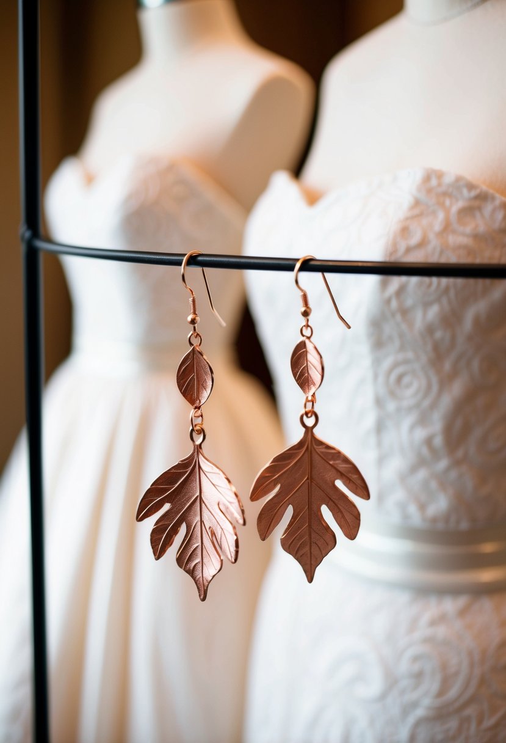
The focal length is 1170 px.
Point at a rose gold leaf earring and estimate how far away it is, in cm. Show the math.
Location: (196, 476)
Edges: (193, 250), (202, 598)
Span in the image = √((202 - 193)² + (598 - 250)²) = 348 px
Physical span ≈ 7.5 cm
Distance = focal length · physical span / span in the image = 1170 · 7.5 / 348 = 25.2 cm
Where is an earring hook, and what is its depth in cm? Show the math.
Location: (326, 285)
Edges: (295, 264), (350, 329)
Span in the image = √((350 - 295)² + (329 - 264)²) = 85 px
Physical span ≈ 1.8 cm
Distance = focal length · physical span / span in the image = 1170 · 1.8 / 85 = 24.8 cm
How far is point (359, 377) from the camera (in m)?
0.310
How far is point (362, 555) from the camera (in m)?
0.321
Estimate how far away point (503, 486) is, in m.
0.309
